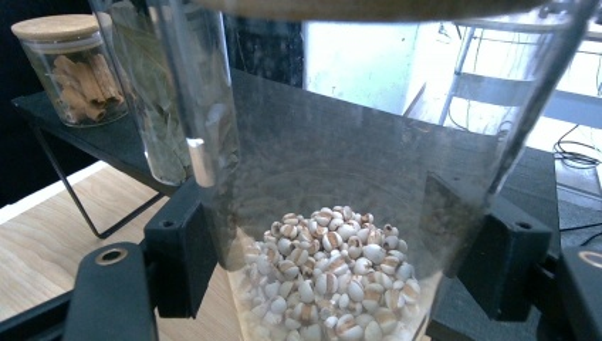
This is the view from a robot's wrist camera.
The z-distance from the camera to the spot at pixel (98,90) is 11.1 inches.
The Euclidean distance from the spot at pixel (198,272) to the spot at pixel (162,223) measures 0.6 inches.
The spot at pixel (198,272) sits 3.0 inches from the camera.
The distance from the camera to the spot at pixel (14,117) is 41.0 inches.
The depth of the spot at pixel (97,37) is 10.4 inches.
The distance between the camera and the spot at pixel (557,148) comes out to 68.2 inches.
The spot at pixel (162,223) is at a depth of 2.8 inches.
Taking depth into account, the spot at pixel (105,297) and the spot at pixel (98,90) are 11.4 inches apart.
